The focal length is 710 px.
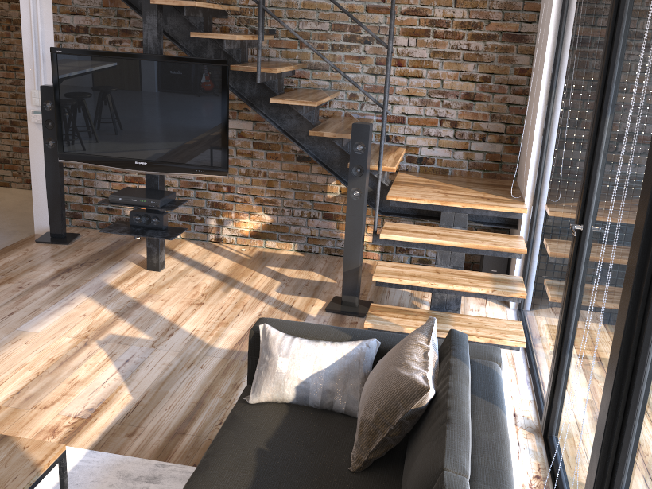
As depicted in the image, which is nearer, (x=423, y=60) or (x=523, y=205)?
(x=523, y=205)

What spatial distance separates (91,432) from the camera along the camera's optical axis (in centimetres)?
307

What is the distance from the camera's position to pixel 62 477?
2.39m

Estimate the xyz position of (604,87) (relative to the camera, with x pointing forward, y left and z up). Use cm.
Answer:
(278, -111, 62)

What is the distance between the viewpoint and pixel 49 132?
5361 millimetres

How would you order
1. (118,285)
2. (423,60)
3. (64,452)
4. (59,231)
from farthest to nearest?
(59,231) → (423,60) → (118,285) → (64,452)

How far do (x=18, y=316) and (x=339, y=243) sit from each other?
2428 millimetres

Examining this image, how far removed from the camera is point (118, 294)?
4.61 meters

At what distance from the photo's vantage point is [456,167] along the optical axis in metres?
5.27

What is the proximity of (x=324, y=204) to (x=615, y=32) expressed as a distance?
3106 mm

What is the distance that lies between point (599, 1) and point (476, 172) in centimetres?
224

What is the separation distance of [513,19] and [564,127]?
1.57 metres

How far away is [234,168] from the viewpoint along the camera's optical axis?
5593mm

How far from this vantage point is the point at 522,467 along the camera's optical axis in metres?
3.00

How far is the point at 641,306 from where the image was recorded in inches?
75.8

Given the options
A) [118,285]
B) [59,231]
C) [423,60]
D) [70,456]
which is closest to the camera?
[70,456]

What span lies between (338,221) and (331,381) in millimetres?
3040

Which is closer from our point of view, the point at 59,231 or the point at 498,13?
the point at 498,13

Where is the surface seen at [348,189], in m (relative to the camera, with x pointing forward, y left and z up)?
(4.35, -0.14, 0.34)

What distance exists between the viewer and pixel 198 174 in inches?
183

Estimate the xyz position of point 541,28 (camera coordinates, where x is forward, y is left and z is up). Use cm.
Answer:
(469, -144, 145)

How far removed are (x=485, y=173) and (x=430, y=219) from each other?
69cm

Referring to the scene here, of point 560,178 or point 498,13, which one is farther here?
point 498,13
